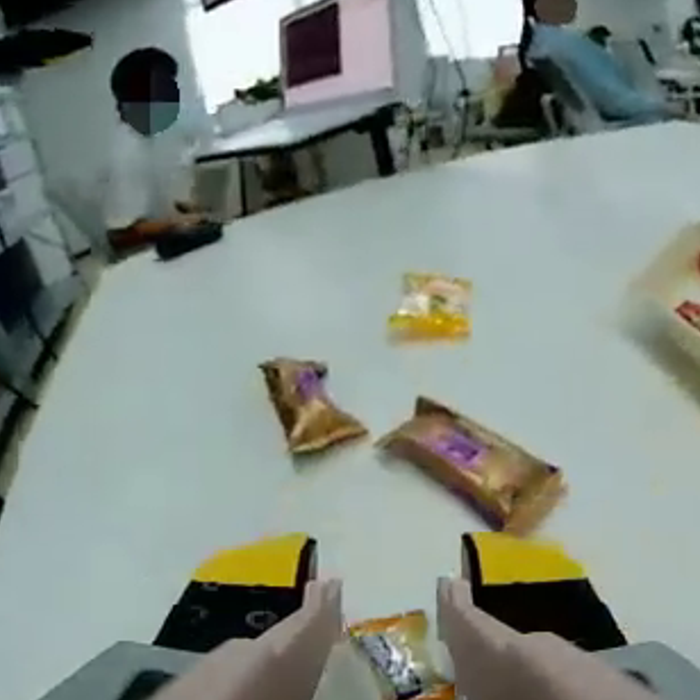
From where the picture was taken, the yellow packet near <435, 307> is about 313 millimetres away.
The real-world width of the yellow packet near <435, 307> is close to 47 millimetres.
The camera is separated from the brown packet near <510, 487> by 176 millimetres.
